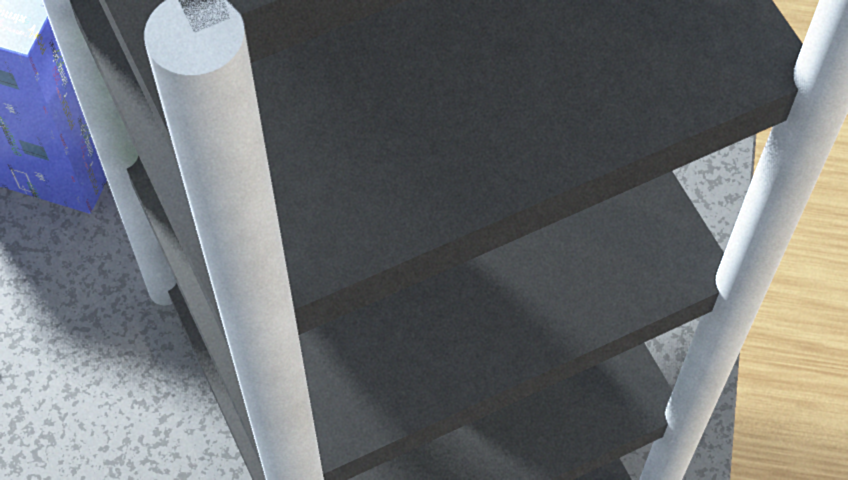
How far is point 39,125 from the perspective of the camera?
0.884 m

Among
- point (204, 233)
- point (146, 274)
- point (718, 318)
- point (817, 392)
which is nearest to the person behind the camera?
point (204, 233)

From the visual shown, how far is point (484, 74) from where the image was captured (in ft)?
1.592

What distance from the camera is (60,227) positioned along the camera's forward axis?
0.967 m

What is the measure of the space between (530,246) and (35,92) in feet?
1.128

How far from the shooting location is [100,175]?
0.967 meters

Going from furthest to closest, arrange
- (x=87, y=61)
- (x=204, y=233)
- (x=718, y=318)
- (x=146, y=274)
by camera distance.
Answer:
(x=146, y=274) → (x=87, y=61) → (x=718, y=318) → (x=204, y=233)

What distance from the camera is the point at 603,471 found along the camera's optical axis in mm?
881

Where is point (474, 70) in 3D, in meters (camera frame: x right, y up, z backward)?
(0.015, 0.051, -0.486)

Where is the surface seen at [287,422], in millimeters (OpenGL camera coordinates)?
(-41, -55, -493)

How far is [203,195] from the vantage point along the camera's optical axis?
0.362 meters

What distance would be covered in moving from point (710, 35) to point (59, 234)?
22.25 inches

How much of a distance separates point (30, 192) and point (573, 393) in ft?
1.280

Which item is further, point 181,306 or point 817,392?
point 817,392

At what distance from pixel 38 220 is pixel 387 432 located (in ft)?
1.466

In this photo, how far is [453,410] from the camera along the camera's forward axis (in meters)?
0.591

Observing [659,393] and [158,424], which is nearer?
[659,393]

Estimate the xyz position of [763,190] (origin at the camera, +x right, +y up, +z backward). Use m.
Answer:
(0.112, 0.016, -0.537)

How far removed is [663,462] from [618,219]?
19.5 cm

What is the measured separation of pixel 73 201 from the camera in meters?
0.962

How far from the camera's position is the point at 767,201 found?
53.9 cm

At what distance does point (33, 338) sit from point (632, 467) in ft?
1.145
